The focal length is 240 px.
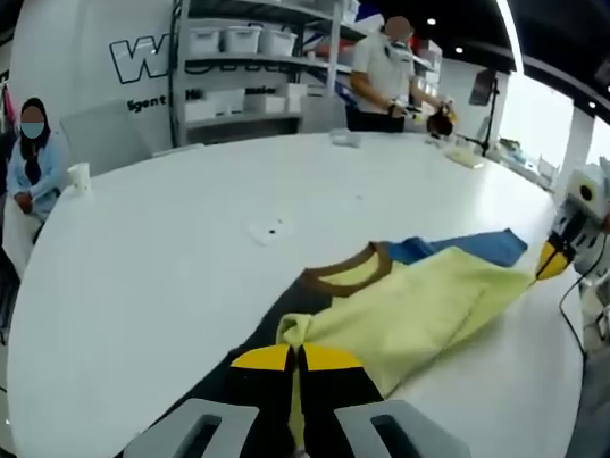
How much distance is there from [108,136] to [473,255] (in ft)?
4.051

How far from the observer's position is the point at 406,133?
1.550m

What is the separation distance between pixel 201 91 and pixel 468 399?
2.529 meters

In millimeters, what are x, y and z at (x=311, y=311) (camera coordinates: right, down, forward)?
(7, 87, 244)

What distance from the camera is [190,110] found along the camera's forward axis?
1.569m

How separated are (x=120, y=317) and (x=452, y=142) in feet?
6.925

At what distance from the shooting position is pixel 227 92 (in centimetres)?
186.2

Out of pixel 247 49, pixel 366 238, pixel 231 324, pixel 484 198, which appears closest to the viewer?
pixel 231 324

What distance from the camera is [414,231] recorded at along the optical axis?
415mm

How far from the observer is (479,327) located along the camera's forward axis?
0.208 m

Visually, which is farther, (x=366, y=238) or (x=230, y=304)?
(x=366, y=238)

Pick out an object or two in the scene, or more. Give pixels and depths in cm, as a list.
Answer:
- bench (181, 247): 32.2 cm

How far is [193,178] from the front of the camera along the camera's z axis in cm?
53.2

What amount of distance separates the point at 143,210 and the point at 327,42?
117.81 inches

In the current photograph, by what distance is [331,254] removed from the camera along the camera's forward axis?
340 mm

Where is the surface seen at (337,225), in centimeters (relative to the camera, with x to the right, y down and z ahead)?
(5.6, -0.6, 40.6)

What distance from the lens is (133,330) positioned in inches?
7.73

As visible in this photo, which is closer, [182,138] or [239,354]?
[239,354]
